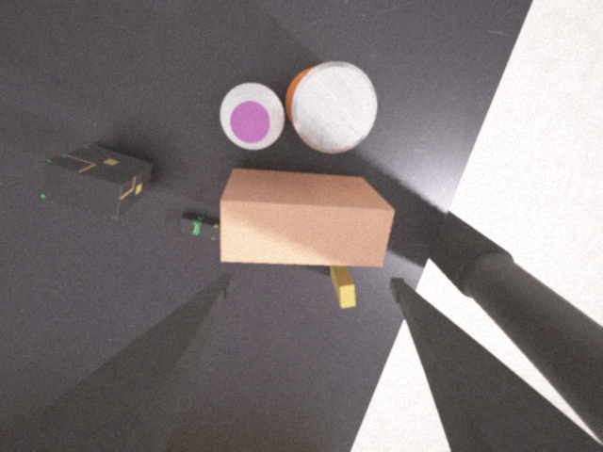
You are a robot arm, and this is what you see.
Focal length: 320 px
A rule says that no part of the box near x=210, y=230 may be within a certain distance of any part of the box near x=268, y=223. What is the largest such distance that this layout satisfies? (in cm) 1.3 centimeters.
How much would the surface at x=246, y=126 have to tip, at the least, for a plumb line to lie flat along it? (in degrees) 90 degrees.
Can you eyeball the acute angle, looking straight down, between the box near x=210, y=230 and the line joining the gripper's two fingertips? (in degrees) 18 degrees.
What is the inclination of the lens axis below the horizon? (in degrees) 66 degrees.
